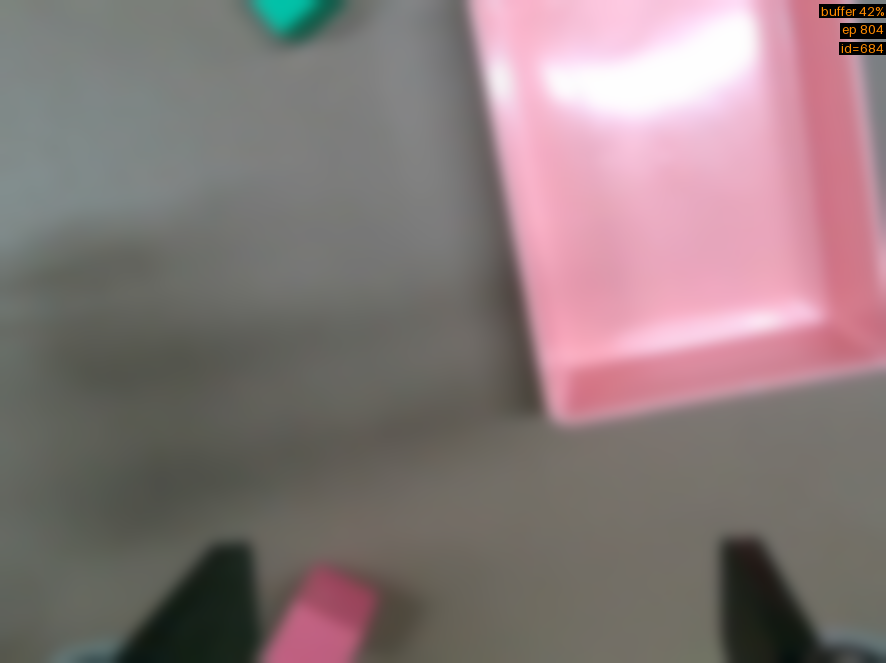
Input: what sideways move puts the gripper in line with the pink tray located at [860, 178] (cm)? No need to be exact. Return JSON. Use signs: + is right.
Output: {"right_cm": 23}
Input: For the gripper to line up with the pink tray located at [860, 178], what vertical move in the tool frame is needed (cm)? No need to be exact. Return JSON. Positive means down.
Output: {"down_cm": -7}
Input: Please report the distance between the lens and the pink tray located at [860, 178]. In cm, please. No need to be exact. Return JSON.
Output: {"answer_cm": 53}
